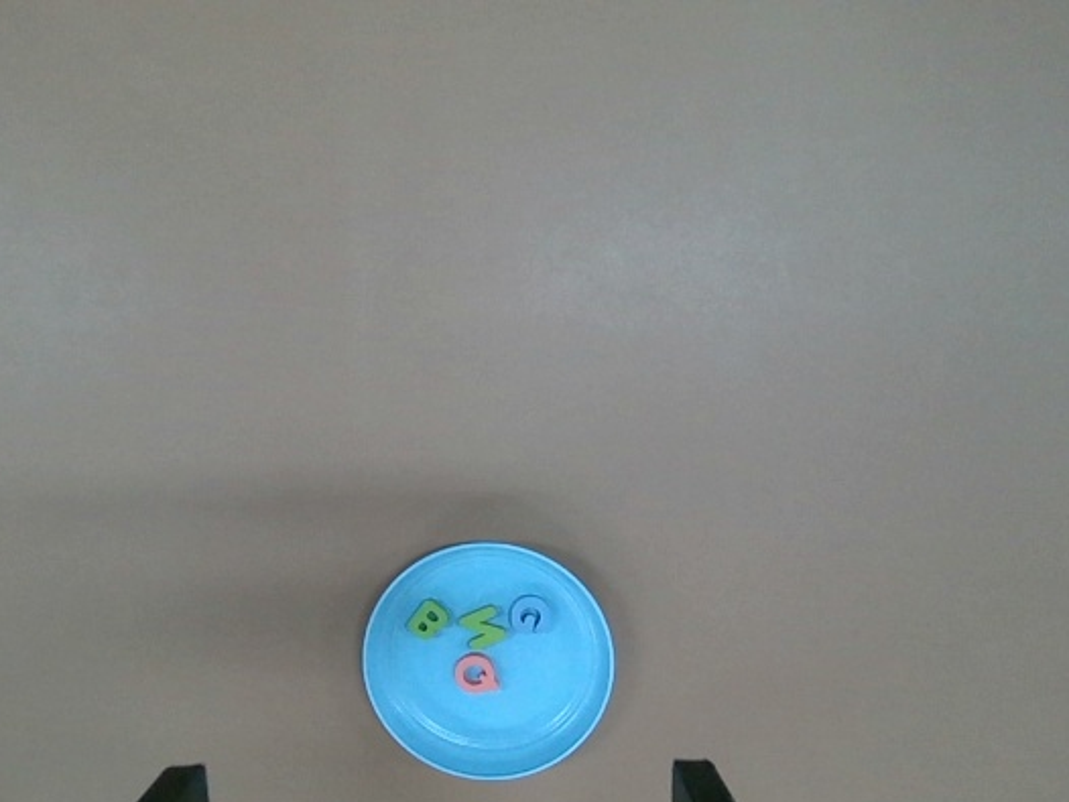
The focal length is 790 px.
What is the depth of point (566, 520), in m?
0.62
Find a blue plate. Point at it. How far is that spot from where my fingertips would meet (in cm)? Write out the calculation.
Where the fingertips would meet: pixel (440, 776), depth: about 16.4 cm
Blue plate: pixel (490, 648), depth: about 63.3 cm
Ahead = object depth - fingertip depth = 63.3 - 16.4 = 46.9 cm
Right of the fingertips: about 1.0 cm
Down from the fingertips: about 6.8 cm
Straight-line distance = sqrt(ahead^2 + right^2 + down^2) = sqrt(46.9^2 + 1.0^2 + 6.8^2) = 47.4 cm
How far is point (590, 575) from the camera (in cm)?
62.7
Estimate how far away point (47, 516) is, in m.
0.64
